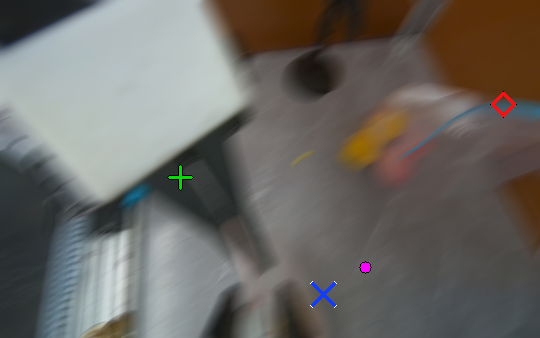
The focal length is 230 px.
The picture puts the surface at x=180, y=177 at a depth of 9.9 cm.
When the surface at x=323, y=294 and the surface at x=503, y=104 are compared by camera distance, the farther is the surface at x=323, y=294.
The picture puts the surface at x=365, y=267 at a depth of 42.0 cm.
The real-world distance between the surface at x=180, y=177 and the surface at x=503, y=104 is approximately 39.5 cm.
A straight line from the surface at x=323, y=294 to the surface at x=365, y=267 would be 8.7 cm long.
